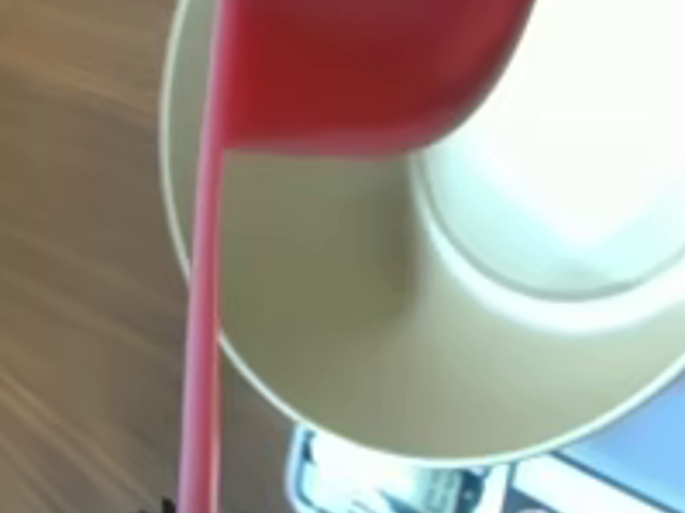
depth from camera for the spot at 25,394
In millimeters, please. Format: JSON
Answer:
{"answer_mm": 508}
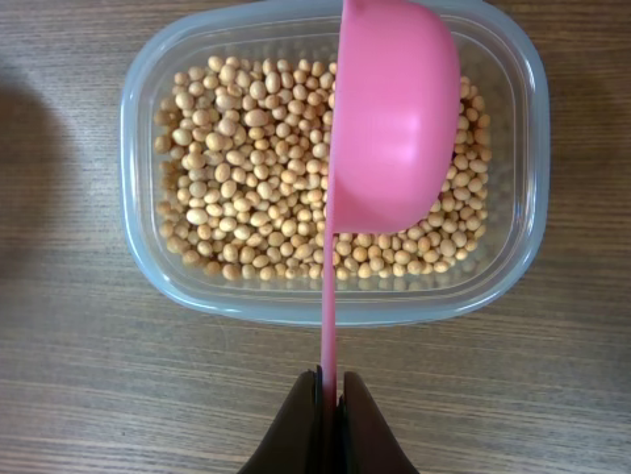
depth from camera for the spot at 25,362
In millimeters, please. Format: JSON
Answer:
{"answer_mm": 268}
